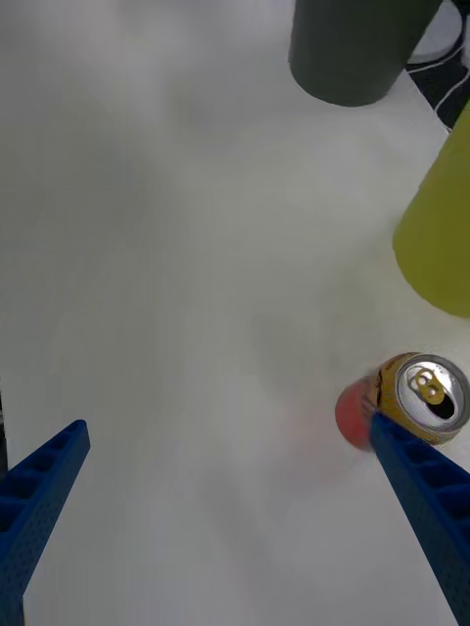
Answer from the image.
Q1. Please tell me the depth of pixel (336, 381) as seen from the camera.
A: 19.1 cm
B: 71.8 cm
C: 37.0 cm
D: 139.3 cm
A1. C

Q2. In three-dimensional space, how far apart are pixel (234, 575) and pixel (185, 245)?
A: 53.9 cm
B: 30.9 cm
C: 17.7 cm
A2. B

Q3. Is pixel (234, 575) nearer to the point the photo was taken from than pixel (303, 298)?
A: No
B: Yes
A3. B

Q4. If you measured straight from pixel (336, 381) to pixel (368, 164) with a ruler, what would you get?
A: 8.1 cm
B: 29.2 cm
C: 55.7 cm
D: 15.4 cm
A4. B

